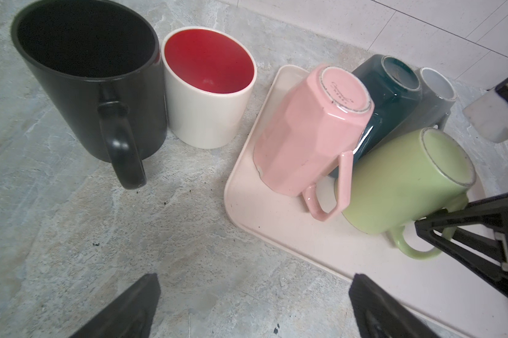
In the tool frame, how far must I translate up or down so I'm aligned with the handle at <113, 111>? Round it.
Move the gripper 6cm up.
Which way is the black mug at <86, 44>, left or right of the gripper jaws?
Confirmed: left.
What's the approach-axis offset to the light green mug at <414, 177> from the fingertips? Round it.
Roughly 9cm ahead of the tips.
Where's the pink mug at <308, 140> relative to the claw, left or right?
Right, no doubt.
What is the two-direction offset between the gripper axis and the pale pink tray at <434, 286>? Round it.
Move the gripper 21cm right and 14cm down.
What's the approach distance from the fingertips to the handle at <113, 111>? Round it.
I'd say 8cm.
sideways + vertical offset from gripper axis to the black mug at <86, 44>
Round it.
The gripper should go 14cm left and 10cm up.
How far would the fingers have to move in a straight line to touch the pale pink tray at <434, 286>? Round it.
Close to 27cm.
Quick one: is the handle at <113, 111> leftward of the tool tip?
Yep.
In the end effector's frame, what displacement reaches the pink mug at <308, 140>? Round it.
Go 5cm right, 3cm up and 9cm forward.
